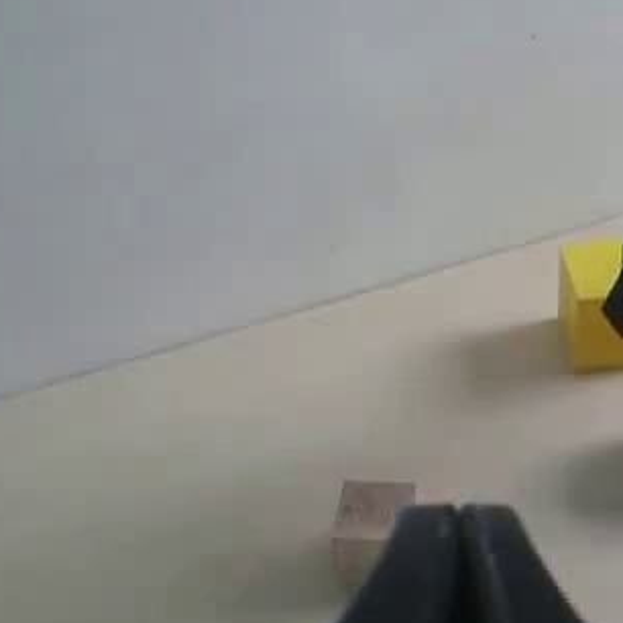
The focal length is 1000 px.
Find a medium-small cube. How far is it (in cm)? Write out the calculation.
Pixel: (371, 505)
Endpoints: (334, 564), (385, 481)
Apparent size = √((385 - 334)² + (564 - 481)²) = 97 px
Actual size ≈ 4.9 cm
Distance from the camera = focal length · actual size / apparent size = 1000 · 4.9 / 97 = 50.5 cm
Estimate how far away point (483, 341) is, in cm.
67.3
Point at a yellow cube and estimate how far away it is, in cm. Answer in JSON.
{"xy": [589, 265], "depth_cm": 63.9}
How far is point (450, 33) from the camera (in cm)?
63.3
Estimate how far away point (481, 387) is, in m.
0.64
